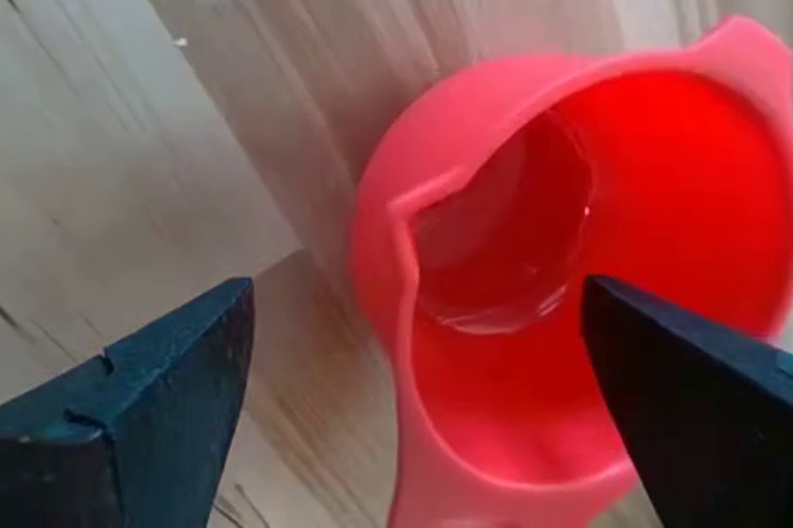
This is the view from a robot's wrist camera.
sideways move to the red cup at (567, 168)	Right by 3.6 centimetres.
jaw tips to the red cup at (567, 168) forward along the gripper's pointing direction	3.9 centimetres.
